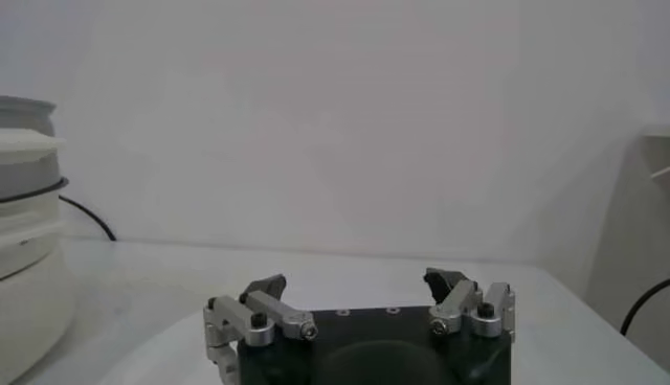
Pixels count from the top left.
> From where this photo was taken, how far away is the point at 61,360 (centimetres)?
30.1 cm.
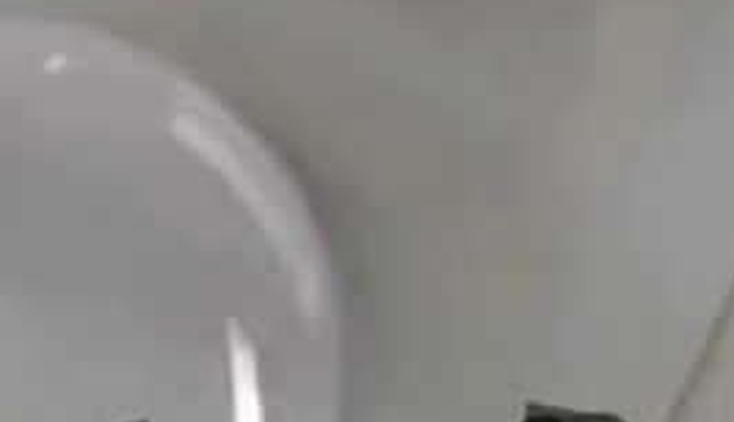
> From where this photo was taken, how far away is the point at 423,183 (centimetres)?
48.9 cm.
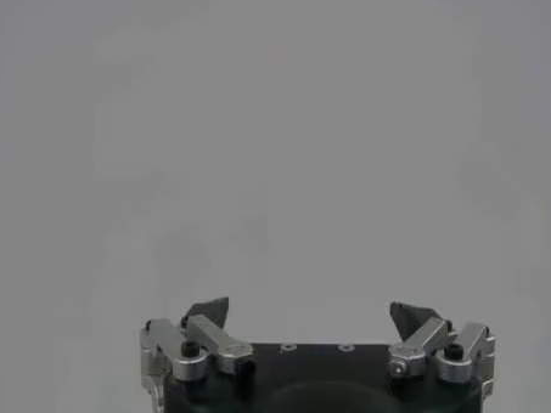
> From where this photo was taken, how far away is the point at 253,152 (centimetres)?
50.3 cm.
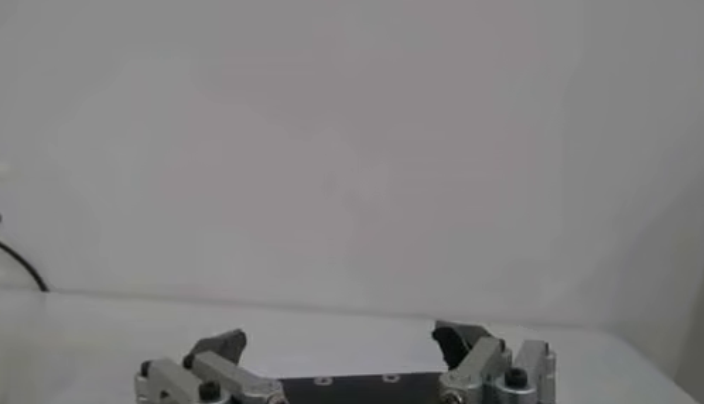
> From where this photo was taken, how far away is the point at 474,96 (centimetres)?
51.7 cm.
